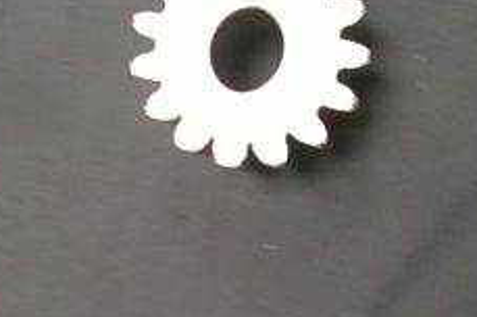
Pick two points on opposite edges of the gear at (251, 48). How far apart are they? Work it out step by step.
Actual size ≈ 3.9 cm
Opposite edges: (156, 44), (368, 53)
Size in the image = √((368 − 156)² + (53 − 44)²) = 212 px
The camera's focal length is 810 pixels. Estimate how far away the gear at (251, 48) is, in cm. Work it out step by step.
Distance = focal length × actual size / size in the image = 810 × 3.9 / 212 = 14.9 cm
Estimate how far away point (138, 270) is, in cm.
17.6
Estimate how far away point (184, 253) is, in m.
0.174
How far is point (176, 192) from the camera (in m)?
0.173
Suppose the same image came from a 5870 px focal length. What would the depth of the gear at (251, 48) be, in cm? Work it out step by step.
Distance = focal length × actual size / size in the image = 5870 × 3.9 / 212 = 108.0 cm
